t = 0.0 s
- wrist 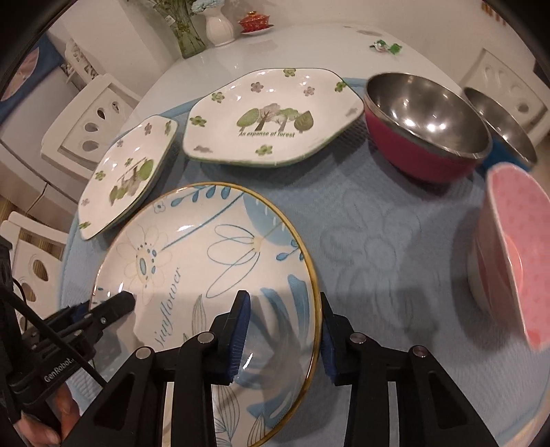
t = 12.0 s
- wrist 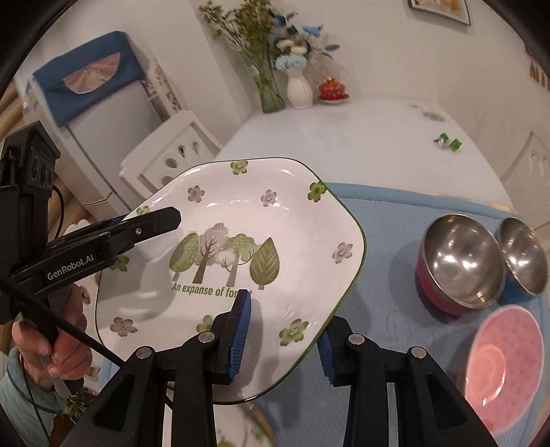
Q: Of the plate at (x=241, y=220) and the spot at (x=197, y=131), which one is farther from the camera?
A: spot at (x=197, y=131)
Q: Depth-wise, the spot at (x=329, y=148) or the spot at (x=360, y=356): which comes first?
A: spot at (x=360, y=356)
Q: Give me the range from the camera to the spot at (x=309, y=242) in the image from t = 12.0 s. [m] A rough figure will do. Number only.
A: 0.14
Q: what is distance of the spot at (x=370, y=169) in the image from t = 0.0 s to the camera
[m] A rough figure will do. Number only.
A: 0.16
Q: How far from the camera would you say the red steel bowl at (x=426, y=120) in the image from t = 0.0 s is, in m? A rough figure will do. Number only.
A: 0.14
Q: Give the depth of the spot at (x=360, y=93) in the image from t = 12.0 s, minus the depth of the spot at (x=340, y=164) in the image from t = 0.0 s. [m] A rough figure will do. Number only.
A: 0.45
